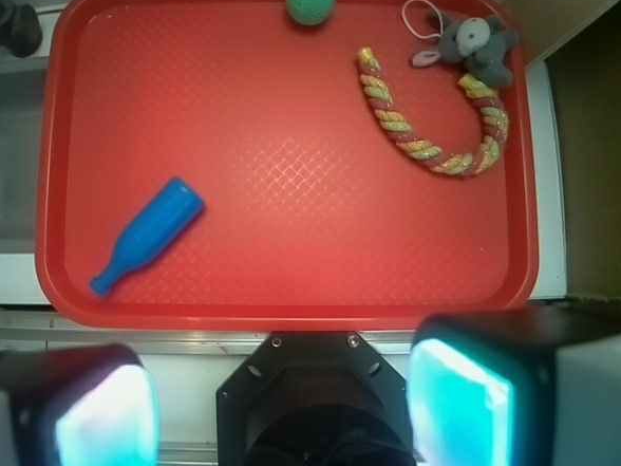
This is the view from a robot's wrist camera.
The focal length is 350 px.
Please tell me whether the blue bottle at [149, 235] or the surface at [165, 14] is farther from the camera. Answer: the surface at [165, 14]
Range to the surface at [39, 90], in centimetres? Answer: 29.3 cm
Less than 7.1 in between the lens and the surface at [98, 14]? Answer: no
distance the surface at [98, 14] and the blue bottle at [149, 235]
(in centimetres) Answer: 22.0 cm
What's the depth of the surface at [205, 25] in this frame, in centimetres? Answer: 30.5 cm
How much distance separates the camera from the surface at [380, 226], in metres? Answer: 0.304 m
